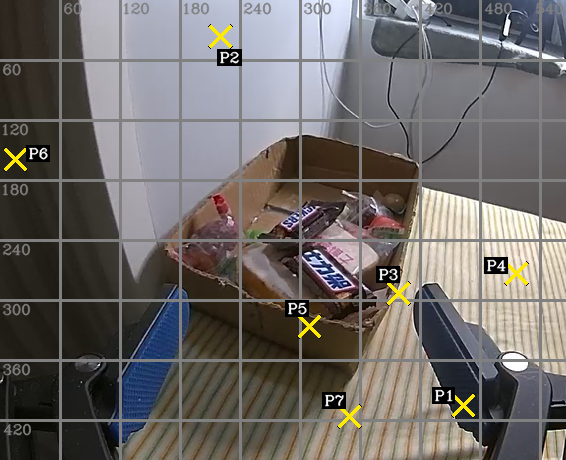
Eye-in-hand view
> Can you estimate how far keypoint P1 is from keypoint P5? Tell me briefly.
Approximately 16.2 cm.
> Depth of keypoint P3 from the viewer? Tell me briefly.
32.3 cm or so.
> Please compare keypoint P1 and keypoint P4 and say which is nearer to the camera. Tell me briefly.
Should be keypoint P1.
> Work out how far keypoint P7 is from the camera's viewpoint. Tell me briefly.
22.7 cm, roughly.
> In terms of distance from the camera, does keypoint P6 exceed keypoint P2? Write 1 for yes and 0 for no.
0
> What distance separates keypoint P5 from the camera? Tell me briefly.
23.0 cm, roughly.
